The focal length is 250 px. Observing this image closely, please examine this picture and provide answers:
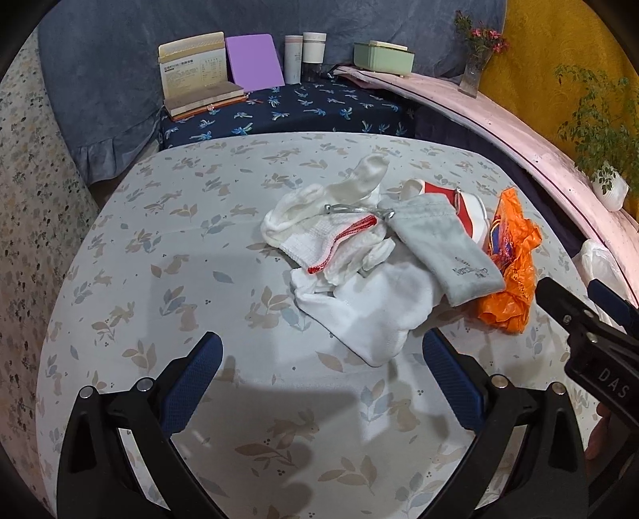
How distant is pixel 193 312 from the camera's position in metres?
0.16

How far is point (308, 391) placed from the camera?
0.441 feet

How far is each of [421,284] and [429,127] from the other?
75.7 centimetres

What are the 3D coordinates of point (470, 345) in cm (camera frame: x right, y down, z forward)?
(11.5, 6.6, 15.5)

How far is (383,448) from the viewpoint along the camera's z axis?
0.11 meters

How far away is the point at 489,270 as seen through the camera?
149mm

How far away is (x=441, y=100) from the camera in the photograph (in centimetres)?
49.1

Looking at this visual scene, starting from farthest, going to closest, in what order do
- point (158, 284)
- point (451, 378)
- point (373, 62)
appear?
1. point (373, 62)
2. point (158, 284)
3. point (451, 378)

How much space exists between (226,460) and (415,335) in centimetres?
15.3

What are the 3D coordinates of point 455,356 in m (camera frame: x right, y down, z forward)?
(0.053, 0.039, 0.081)

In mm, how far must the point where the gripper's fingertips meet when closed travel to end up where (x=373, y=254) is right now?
54

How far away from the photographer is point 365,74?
25.49 inches

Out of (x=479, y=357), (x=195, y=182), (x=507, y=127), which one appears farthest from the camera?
(x=507, y=127)

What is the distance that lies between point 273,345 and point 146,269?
0.450ft

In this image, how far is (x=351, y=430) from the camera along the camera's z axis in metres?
0.12

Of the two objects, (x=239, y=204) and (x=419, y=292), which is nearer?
(x=419, y=292)

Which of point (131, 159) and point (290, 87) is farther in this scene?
point (290, 87)

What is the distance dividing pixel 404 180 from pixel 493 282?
0.597 feet

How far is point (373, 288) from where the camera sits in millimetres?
161

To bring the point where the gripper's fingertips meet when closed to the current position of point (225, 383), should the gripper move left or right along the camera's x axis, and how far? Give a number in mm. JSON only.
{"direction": "left", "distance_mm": 60}

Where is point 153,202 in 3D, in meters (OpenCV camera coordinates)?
(-0.202, -0.068, 0.241)

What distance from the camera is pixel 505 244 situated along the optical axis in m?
0.19

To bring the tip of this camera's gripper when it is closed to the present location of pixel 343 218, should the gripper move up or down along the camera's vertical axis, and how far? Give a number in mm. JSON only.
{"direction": "up", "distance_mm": 63}

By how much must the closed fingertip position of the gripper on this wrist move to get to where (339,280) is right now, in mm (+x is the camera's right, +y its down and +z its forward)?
(13, -20, 33)

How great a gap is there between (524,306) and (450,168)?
9.53 inches

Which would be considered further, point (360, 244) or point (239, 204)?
point (239, 204)

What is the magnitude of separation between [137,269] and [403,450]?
254 mm
